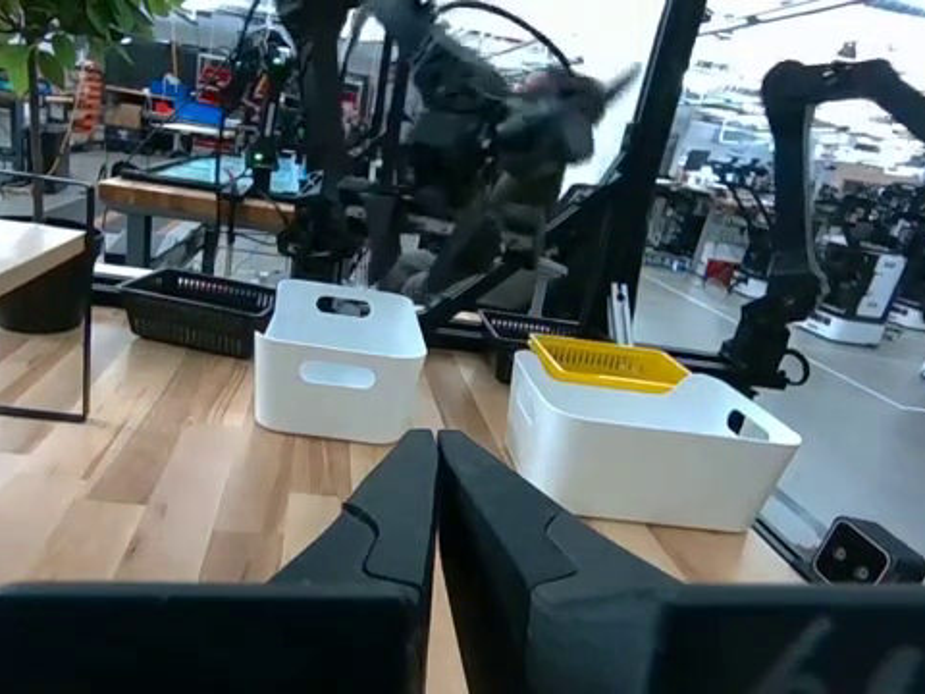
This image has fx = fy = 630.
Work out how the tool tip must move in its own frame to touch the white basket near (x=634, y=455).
6.5 in right, 6.5 in down, 11.7 in forward

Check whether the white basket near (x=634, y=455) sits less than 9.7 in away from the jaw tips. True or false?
False

